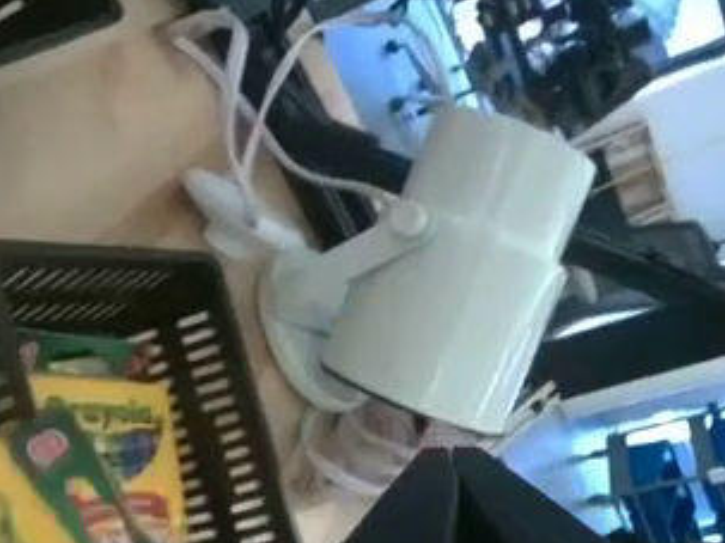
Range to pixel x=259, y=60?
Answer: It's about 48.5 cm away.
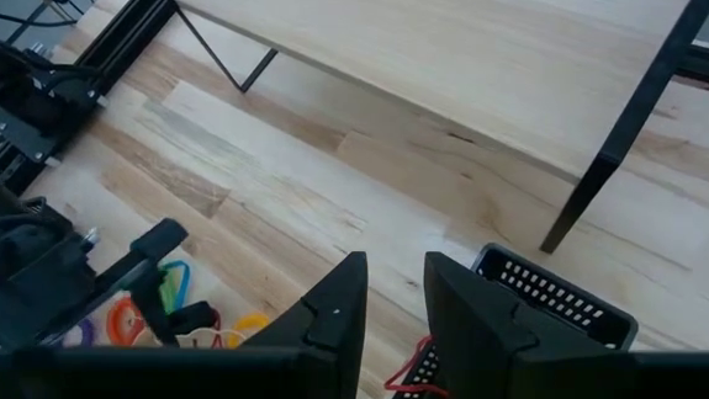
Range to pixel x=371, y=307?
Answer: It's about 37.1 cm away.
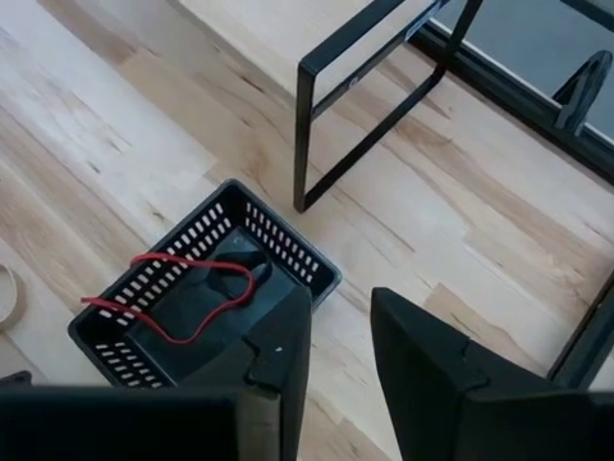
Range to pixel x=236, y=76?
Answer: It's about 40.7 cm away.
